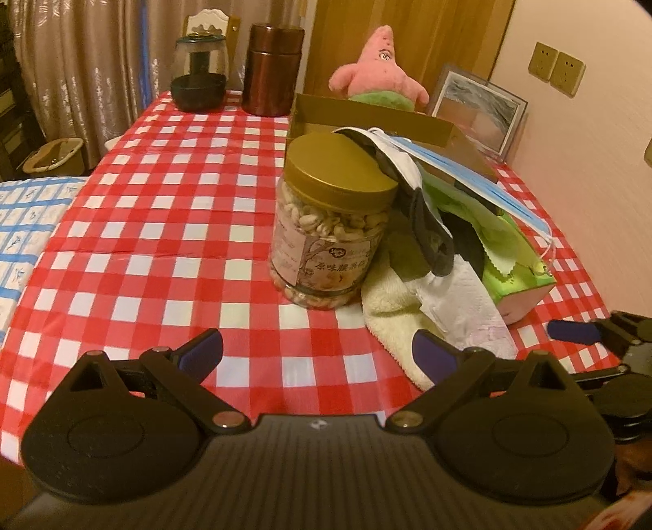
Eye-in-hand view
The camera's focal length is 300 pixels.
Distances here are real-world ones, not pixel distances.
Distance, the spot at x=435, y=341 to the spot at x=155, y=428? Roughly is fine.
Around 11cm.
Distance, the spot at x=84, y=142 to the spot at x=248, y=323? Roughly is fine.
Around 195cm.
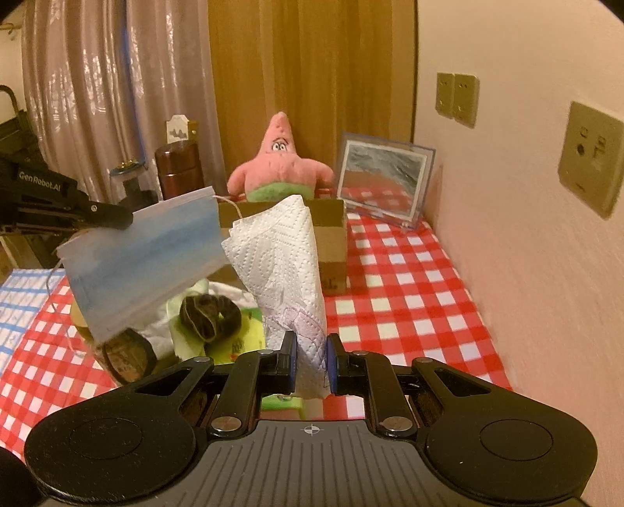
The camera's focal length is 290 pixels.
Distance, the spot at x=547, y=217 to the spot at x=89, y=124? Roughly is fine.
Around 219cm.
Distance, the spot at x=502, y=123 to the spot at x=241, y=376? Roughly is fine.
Around 43cm.
